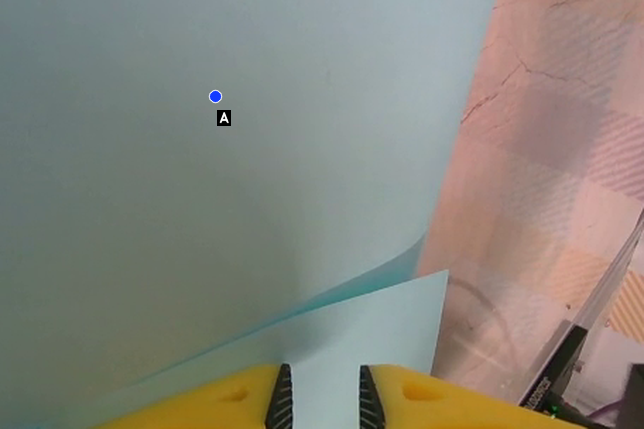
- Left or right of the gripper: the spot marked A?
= left
